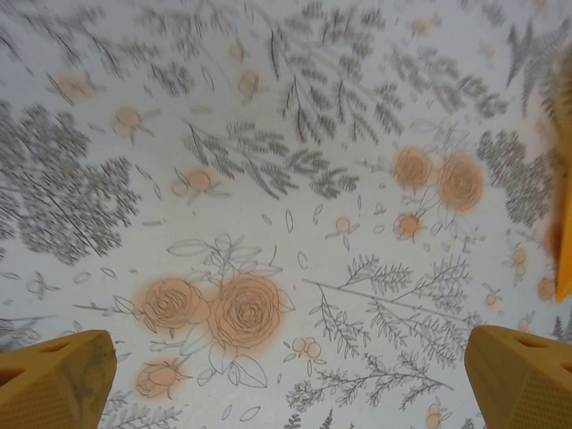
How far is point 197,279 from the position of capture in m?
0.190

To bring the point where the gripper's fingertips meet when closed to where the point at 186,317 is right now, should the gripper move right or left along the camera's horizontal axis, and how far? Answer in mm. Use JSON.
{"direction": "left", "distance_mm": 53}

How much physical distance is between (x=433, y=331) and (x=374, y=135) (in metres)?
0.138

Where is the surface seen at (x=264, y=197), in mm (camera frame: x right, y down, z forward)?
(-10, -10, 202)

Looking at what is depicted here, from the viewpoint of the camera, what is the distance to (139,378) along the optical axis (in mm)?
180

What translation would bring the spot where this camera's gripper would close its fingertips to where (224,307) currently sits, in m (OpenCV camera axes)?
(-0.034, 0.016, 0.101)

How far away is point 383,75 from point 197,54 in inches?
4.68

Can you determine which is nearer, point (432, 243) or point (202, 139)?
point (202, 139)

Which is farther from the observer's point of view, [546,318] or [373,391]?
[546,318]

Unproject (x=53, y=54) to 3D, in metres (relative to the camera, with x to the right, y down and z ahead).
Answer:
(-0.112, -0.078, 0.170)

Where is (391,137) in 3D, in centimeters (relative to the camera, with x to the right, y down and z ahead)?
(7.2, -5.1, 23.1)

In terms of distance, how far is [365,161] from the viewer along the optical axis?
8.81 inches

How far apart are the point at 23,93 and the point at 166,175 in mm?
75

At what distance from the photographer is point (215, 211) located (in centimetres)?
19.4

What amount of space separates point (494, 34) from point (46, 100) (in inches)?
11.78

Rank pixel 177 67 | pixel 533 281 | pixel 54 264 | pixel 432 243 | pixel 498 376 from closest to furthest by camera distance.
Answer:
pixel 498 376 < pixel 54 264 < pixel 177 67 < pixel 432 243 < pixel 533 281

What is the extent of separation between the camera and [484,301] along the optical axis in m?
0.253

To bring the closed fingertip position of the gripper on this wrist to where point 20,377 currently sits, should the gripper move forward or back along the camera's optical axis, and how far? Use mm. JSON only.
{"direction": "back", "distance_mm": 25}

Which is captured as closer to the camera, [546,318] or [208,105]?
[208,105]

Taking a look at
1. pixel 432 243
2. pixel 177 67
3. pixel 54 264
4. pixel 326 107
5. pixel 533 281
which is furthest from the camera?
pixel 533 281

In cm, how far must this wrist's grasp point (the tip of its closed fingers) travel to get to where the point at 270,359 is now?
11.9

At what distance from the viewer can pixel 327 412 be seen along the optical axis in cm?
21.2

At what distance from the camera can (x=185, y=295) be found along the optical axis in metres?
0.188

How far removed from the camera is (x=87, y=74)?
0.573ft

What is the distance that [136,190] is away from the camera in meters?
0.181

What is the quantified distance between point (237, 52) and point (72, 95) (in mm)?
89

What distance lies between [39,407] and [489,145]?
11.38 inches
